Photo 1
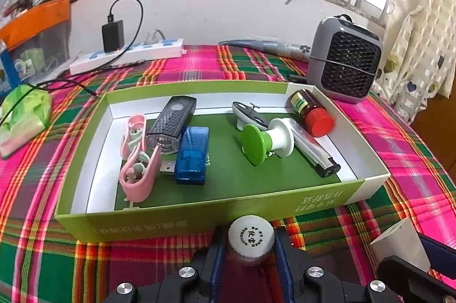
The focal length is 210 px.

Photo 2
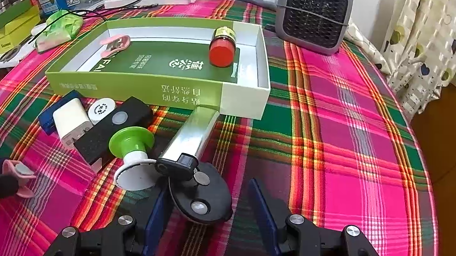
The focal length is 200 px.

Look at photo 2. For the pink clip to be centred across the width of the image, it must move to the right.
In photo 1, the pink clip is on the left.
